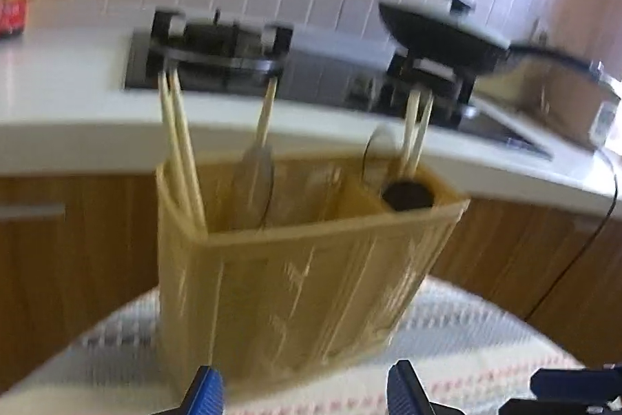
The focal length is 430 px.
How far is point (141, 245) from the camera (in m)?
0.41
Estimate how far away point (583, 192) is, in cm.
62.8
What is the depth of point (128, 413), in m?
0.25
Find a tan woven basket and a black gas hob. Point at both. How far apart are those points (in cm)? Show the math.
Tan woven basket: at (281, 302), depth ~ 22.4 cm
Black gas hob: at (312, 85), depth ~ 55.4 cm
Offset across the image ~ 27.8 cm
Depth offset = 55.4 - 22.4 = 33.0 cm
Total distance = sqrt(offset across the image**2 + depth offset**2) = sqrt(27.8**2 + 33.0**2) = 43.1 cm
